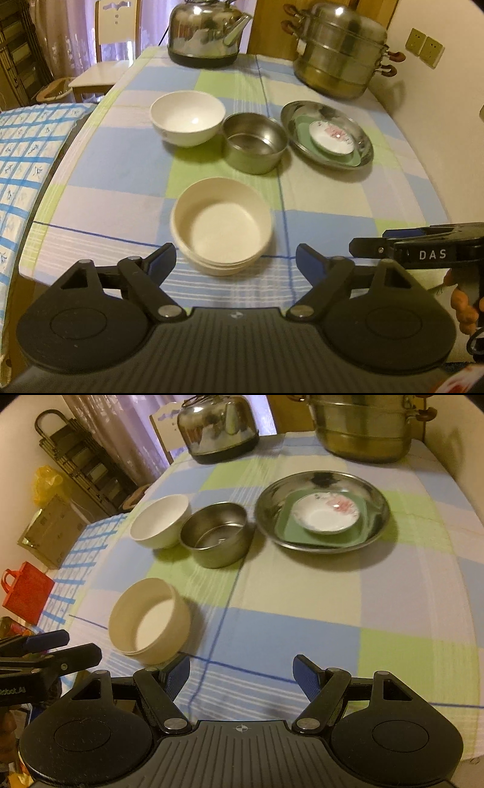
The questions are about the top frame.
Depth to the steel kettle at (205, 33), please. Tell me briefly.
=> Approximately 0.490 m.
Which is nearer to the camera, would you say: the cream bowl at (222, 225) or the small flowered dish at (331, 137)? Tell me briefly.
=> The cream bowl, by the look of it.
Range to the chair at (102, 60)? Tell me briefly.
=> I'd say 1.315 m.
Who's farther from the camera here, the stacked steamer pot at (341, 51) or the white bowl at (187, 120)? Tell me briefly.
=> It's the stacked steamer pot.
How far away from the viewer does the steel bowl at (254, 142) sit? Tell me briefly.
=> Depth: 0.404 m.
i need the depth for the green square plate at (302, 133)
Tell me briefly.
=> It's roughly 0.443 m from the lens.
